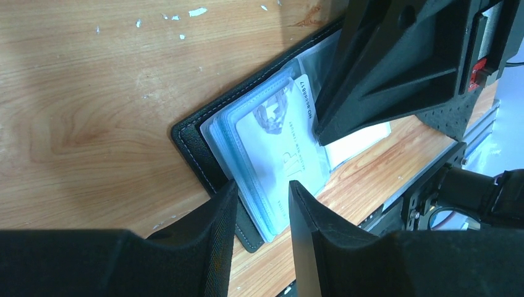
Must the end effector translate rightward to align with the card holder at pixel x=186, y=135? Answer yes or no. No
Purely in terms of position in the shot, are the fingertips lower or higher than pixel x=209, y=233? Higher
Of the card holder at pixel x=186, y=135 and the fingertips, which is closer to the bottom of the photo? The fingertips
